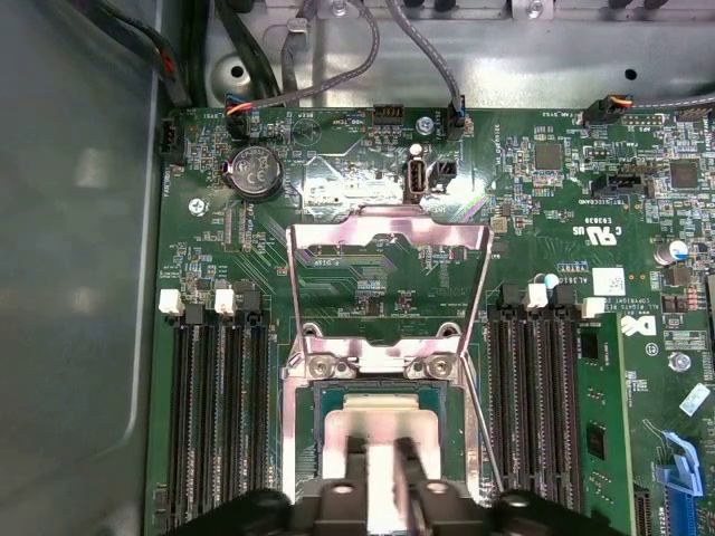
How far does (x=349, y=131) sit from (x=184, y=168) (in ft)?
0.233

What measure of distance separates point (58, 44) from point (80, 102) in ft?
0.054

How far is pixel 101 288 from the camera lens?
0.480ft

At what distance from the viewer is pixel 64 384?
12.7 cm

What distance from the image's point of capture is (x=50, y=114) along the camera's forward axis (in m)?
0.121

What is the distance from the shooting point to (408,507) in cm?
12.0

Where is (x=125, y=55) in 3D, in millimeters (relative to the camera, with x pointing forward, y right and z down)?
(161, -86, -81)

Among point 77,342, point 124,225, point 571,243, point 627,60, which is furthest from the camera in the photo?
point 627,60

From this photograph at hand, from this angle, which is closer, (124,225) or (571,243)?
(124,225)

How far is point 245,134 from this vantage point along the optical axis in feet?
0.611

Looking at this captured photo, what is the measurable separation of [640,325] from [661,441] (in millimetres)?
46

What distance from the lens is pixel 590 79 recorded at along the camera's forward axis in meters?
0.206

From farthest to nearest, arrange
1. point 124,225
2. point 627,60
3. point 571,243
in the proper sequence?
point 627,60 → point 571,243 → point 124,225

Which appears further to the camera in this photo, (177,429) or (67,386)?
(177,429)

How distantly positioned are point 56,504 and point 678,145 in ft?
0.859

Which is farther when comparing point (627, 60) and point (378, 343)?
point (627, 60)

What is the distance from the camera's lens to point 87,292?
0.455ft

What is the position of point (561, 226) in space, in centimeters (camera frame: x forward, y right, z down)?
(18.3, 8.5, -2.0)

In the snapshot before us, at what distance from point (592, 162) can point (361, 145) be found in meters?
0.099

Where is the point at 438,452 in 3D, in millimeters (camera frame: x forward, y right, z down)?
(163, 30, 66)

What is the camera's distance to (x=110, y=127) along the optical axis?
0.152 m

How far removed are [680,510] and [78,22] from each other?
0.870 feet

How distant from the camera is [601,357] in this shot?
0.504 feet
